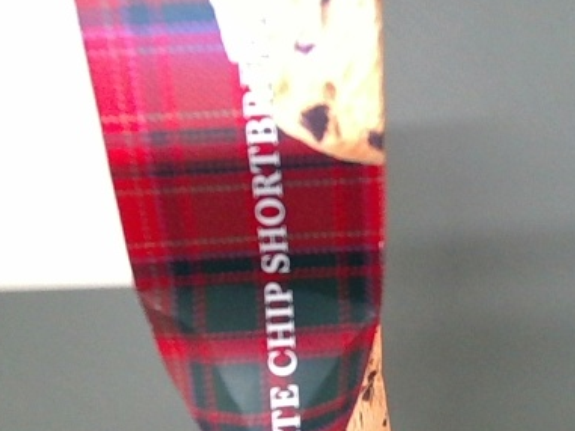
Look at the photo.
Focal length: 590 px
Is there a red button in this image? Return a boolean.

False

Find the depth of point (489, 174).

36.5cm.

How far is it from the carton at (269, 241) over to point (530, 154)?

31.5cm.

